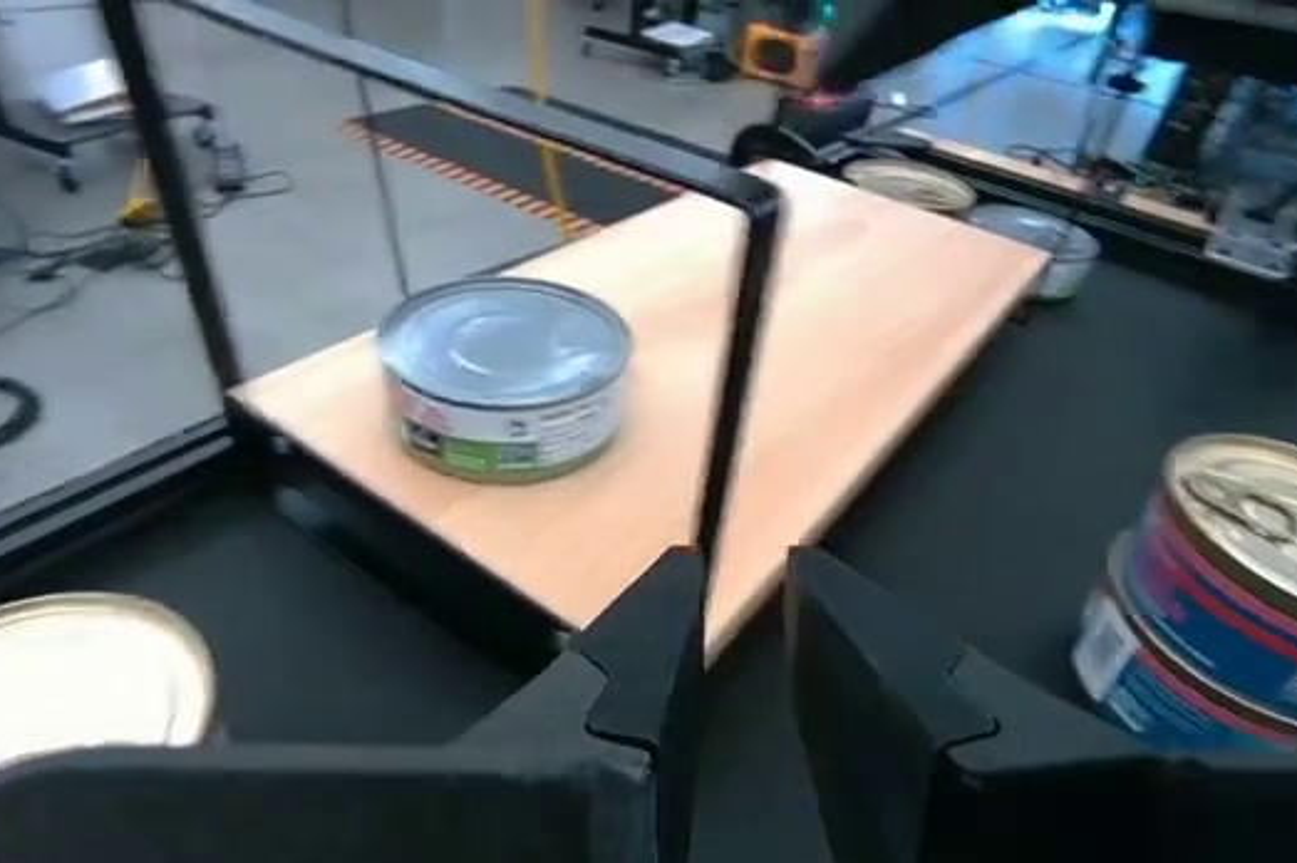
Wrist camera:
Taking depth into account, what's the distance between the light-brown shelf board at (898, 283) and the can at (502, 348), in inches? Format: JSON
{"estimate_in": 9.5}
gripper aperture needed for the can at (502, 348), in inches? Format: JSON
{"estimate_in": 3.0}
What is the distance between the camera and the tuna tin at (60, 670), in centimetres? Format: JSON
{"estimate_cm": 19.6}
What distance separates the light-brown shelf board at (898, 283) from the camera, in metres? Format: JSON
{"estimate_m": 0.426}
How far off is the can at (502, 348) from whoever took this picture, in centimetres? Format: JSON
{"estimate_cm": 27.3}
